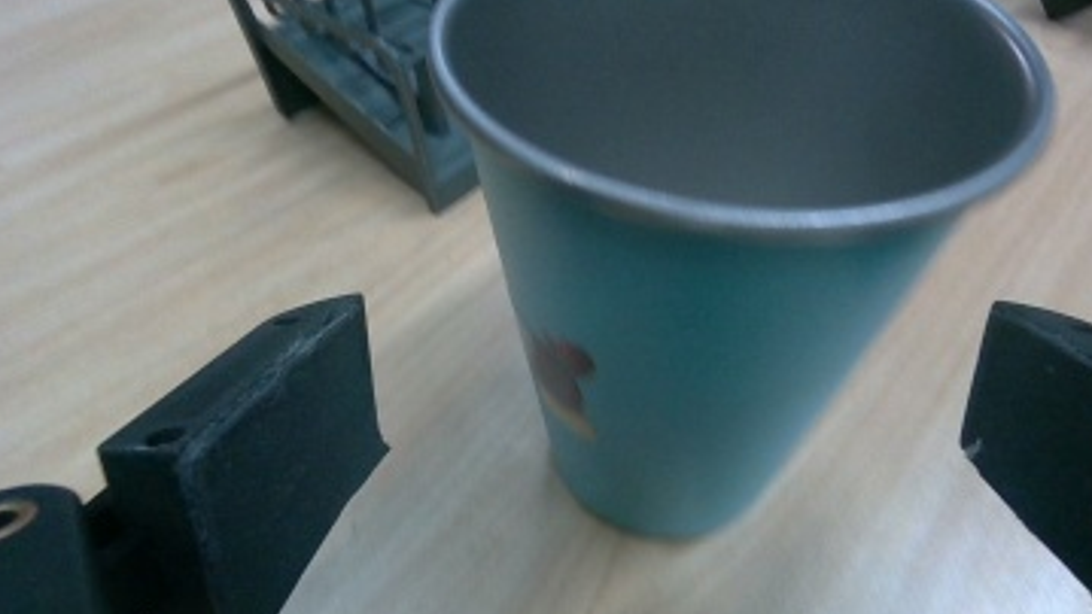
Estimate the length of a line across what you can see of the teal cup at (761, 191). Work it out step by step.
Real size: about 7.7 cm
Edges: (507, 270), (1050, 102)
Size in the image = sqrt((1050 - 507)^2 + (270 - 102)^2) = 568 px
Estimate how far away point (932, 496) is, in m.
0.168
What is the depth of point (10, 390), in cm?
18.2
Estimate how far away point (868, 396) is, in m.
0.188
